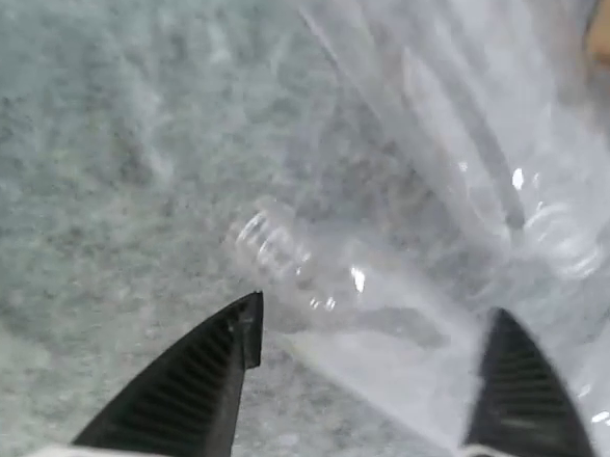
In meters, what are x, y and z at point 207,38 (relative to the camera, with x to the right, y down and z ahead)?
(-0.023, -0.045, 0.113)

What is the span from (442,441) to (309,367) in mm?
84

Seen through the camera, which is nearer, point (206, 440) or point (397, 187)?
point (206, 440)

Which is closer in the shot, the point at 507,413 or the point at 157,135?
the point at 507,413

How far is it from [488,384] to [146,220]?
0.098 metres

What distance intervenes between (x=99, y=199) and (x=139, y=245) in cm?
1.7

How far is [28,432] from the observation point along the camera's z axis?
17.1cm

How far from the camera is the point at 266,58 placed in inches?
4.61

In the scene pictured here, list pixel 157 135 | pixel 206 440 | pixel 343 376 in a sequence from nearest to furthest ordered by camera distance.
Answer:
1. pixel 206 440
2. pixel 157 135
3. pixel 343 376

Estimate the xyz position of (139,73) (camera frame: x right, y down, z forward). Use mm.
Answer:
(-40, -37, 115)

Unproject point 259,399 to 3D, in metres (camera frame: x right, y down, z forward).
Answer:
(-0.018, 0.066, 0.179)

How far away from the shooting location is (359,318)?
0.542 feet

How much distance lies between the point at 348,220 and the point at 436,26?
0.190 ft

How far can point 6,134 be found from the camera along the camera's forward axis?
0.384 ft

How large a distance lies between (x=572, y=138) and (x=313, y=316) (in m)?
0.099

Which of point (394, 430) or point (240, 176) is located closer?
point (240, 176)

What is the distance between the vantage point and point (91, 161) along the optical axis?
12.3cm

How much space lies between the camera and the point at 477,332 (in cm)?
17.9

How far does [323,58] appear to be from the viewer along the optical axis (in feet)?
0.391

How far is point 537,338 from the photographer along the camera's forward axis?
0.612 feet

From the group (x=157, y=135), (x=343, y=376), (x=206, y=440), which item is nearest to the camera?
(x=206, y=440)

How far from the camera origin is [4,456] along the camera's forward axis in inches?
6.91

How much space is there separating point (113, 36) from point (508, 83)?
0.103 meters
